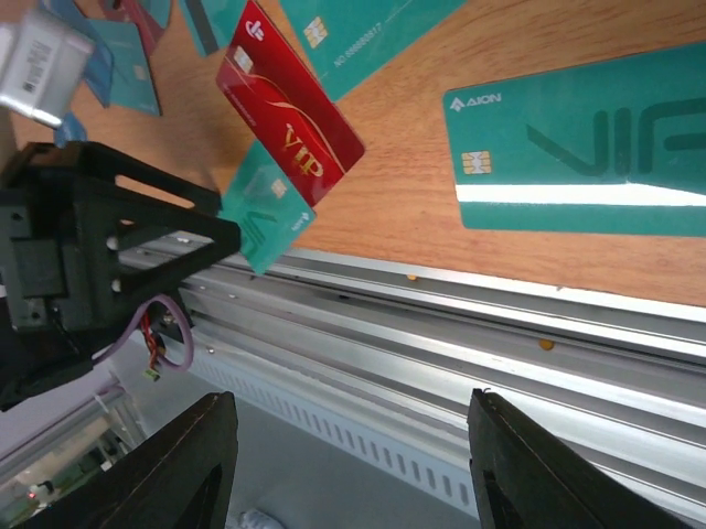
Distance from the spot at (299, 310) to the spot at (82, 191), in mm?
144

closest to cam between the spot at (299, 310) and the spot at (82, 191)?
spot at (82, 191)

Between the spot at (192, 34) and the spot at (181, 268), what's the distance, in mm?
121

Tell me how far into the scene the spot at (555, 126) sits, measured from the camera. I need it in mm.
137

